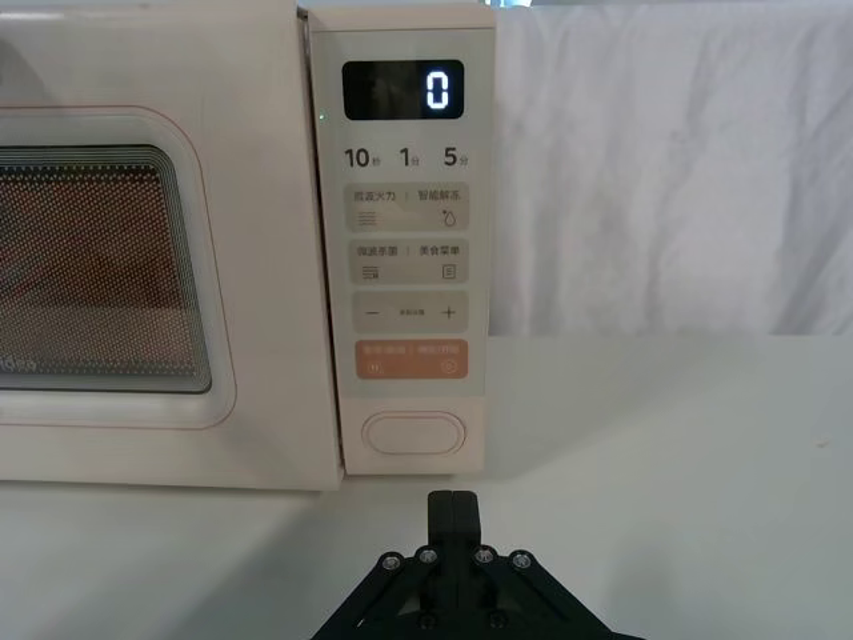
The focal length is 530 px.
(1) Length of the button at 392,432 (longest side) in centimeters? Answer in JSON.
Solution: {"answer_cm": 5.6}
